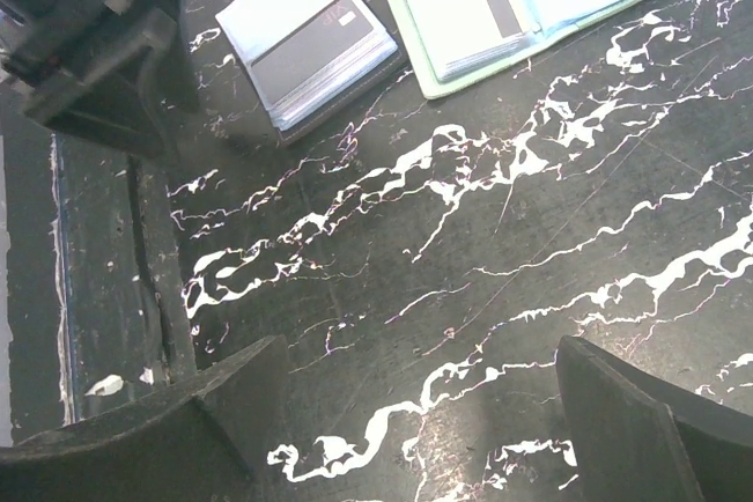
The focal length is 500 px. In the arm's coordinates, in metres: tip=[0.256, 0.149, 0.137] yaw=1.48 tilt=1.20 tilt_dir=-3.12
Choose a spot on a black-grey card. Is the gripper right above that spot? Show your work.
Black-grey card: pixel (339, 28)
Spot straight below the gripper: (486, 389)
Error right in the picture ≈ -0.085 m
Error up in the picture ≈ 0.243 m
Picture right, in the arm's axes = (cos(yaw), sin(yaw)) = (cos(1.48), sin(1.48)) = (0.091, 0.996)
Picture up, in the arm's axes = (-sin(yaw), cos(yaw)) = (-0.996, 0.091)
Move = error right × picture right + error up × picture up = -0.085 × (0.091, 0.996) + 0.243 × (-0.996, 0.091) = (-0.250, -0.063) m
New position = tip + move = (0.256, 0.149) + (-0.250, -0.063) = (0.006, 0.086) m
Distance to move = √((-0.250)² + (-0.063)²) = 0.258 m
Lined up (within 0.02 m)? 0.258 ≥ 0.02, so no
